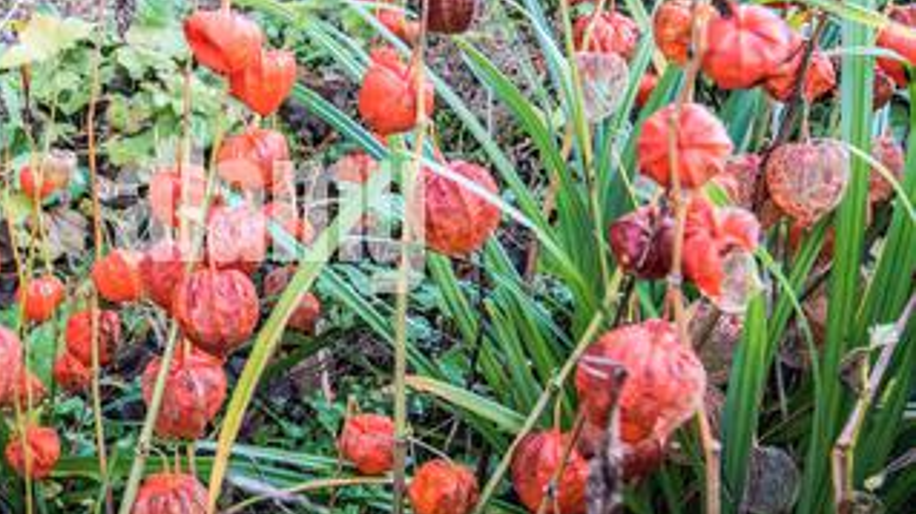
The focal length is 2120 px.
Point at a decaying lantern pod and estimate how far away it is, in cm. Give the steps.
Position in the image: (644, 380)
Endpoints: (575, 374), (704, 383)
Size in the image = √((704 - 575)² + (383 - 374)²) = 129 px
Actual size ≈ 5.0 cm
Depth = focal length · actual size / size in the image = 2120 · 5.0 / 129 = 82.2 cm
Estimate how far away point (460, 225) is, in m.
0.98
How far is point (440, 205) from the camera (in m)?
0.97
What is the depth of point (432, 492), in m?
1.00
